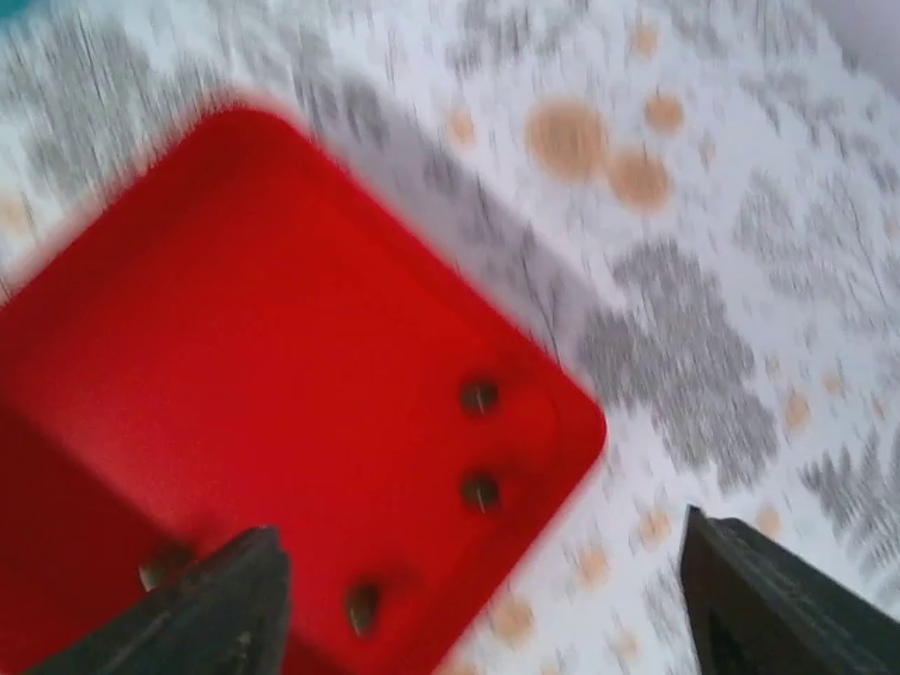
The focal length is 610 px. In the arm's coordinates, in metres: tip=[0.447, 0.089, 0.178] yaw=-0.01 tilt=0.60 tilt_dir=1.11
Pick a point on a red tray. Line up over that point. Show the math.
Red tray: pixel (203, 390)
Spot straight below the gripper: (393, 458)
Error right in the picture ≈ -0.076 m
Error up in the picture ≈ 0.030 m
Picture right, in the arm's axes = (cos(yaw), sin(yaw)) = (cos(-0.01), sin(-0.01)) = (1.000, -0.010)
Picture up, in the arm's axes = (-sin(yaw), cos(yaw)) = (0.010, 1.000)
Move = error right × picture right + error up × picture up = -0.076 × (1.000, -0.010) + 0.030 × (0.010, 1.000) = (-0.076, 0.031) m
Goal = tip + move = (0.447, 0.089) + (-0.076, 0.031) = (0.371, 0.120) m
Length of the move = √((-0.076)² + 0.031²) = 0.082 m
Lined up before the move (within 0.02 m)? 0.082 ≥ 0.02, so no
